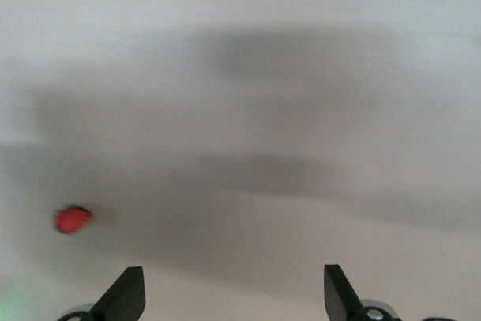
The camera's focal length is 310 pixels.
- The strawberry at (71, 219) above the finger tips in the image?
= yes
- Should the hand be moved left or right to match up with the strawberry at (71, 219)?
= left
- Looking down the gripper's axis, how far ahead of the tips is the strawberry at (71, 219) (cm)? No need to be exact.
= 18
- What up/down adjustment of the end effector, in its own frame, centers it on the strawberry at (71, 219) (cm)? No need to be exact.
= 3 down
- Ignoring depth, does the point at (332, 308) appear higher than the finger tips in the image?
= no
